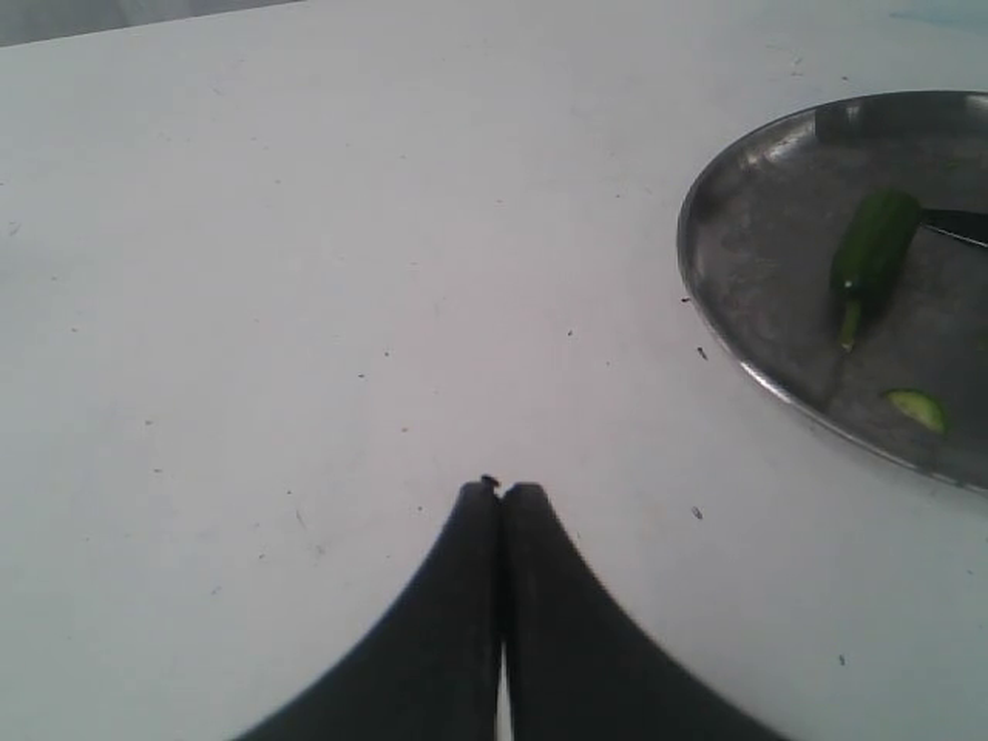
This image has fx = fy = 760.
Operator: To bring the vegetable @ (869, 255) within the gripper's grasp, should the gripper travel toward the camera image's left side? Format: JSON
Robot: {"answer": "no"}
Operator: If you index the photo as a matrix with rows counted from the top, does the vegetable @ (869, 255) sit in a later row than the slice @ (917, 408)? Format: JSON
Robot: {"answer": "no"}
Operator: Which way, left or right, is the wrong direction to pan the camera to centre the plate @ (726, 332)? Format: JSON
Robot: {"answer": "left"}
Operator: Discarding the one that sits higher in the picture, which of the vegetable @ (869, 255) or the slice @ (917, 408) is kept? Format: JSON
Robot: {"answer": "the slice"}
